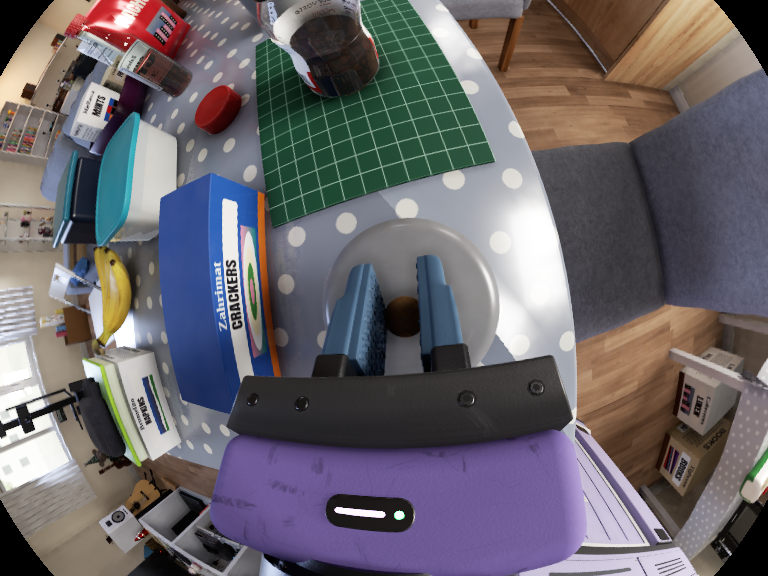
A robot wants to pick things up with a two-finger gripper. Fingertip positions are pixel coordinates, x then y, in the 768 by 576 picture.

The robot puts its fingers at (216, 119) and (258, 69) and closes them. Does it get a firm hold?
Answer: No

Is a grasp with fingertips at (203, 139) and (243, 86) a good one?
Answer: Yes

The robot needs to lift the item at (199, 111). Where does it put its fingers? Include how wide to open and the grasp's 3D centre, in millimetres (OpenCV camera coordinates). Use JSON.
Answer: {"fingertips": [[202, 137], [240, 85]], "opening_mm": 84, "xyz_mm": [-211, -229, 242]}

